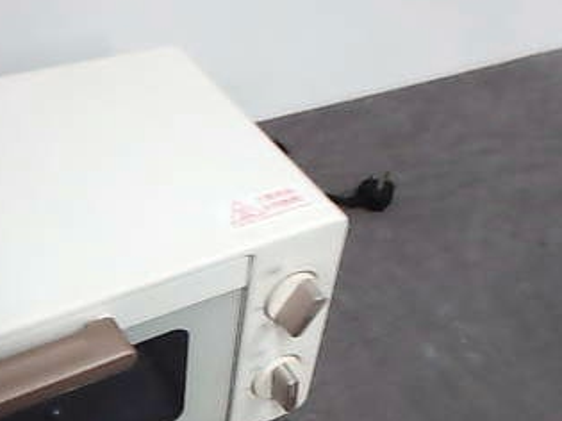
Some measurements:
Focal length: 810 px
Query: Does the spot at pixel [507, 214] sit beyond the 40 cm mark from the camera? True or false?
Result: True
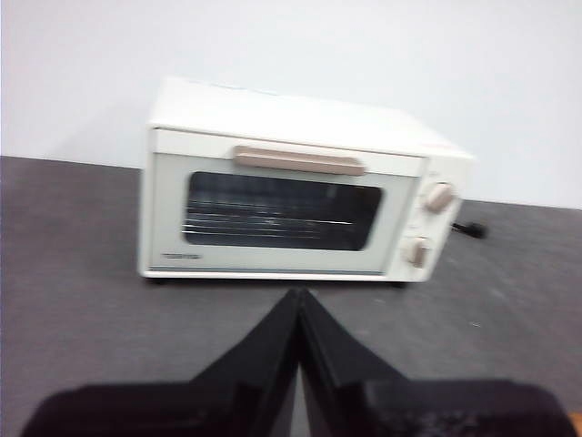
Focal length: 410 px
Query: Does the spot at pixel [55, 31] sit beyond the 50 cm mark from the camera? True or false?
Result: True
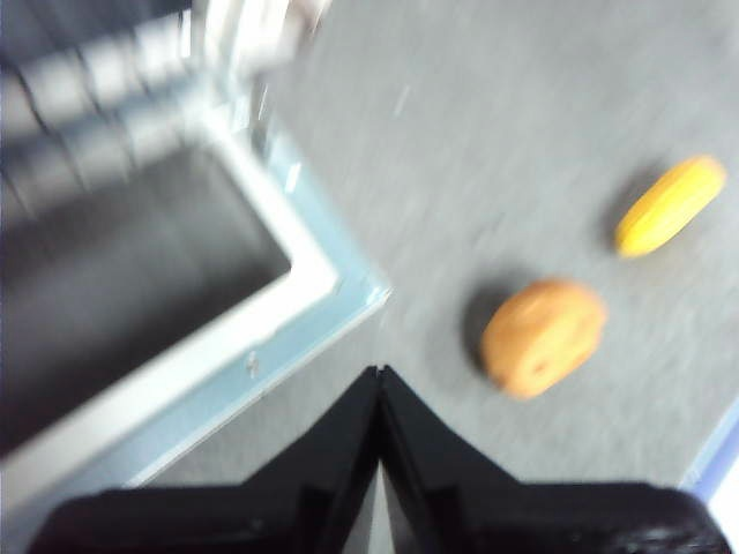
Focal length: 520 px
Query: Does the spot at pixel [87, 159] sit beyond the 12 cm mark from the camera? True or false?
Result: True
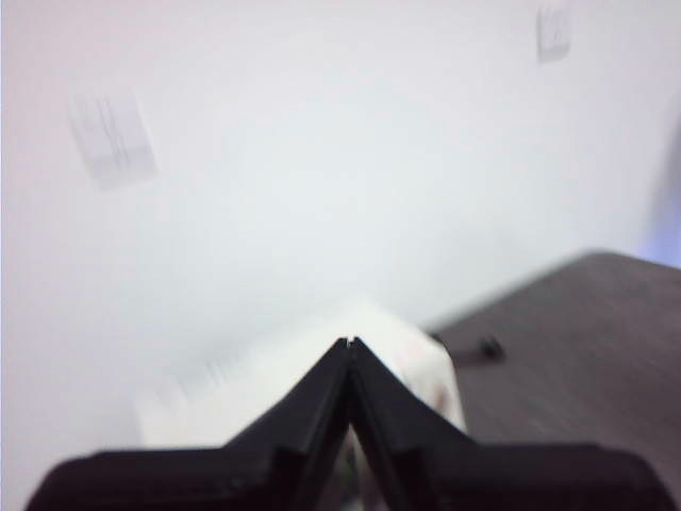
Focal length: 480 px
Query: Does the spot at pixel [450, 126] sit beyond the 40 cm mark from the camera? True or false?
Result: True
